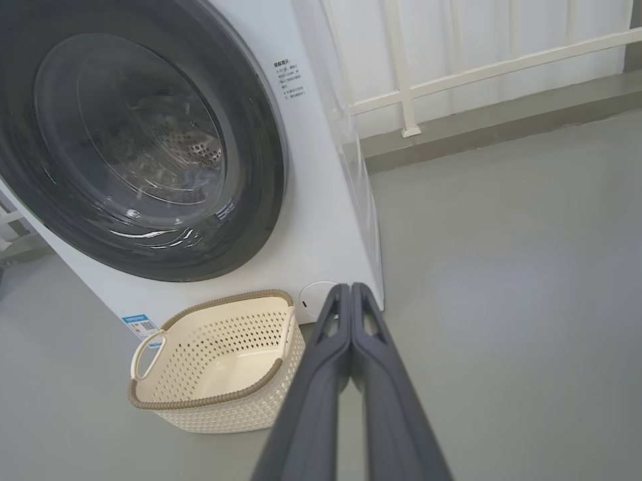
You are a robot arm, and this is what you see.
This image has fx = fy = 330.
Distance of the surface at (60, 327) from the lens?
About 41.6in
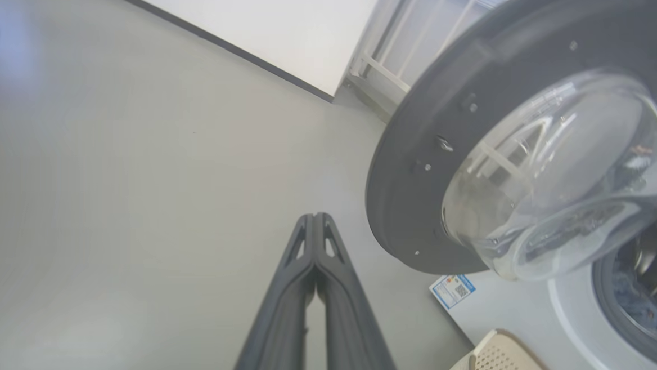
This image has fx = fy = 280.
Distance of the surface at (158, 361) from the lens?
About 15.9in
